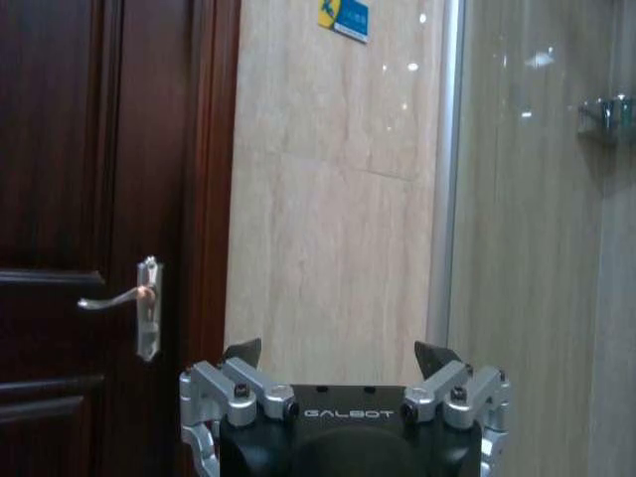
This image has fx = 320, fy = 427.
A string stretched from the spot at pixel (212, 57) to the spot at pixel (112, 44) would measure 184 millimetres.
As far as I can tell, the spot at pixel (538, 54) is 960 millimetres from the camera.
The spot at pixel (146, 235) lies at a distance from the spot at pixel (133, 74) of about 214 millimetres.
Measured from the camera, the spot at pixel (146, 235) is 577 millimetres away.
